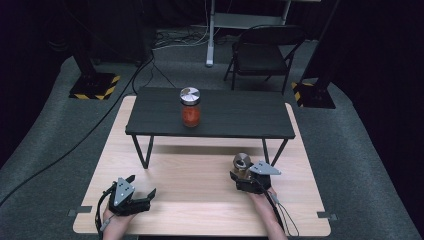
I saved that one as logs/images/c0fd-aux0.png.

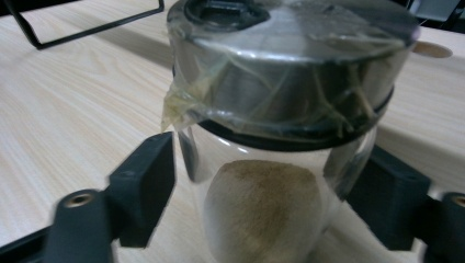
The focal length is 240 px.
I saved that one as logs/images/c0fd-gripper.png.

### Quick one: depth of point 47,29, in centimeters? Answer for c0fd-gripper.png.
about 35.4 cm

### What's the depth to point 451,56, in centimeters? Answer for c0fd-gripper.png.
about 29.0 cm

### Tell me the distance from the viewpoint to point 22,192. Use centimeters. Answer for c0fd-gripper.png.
about 15.4 cm

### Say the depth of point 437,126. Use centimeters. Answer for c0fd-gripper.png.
about 19.9 cm

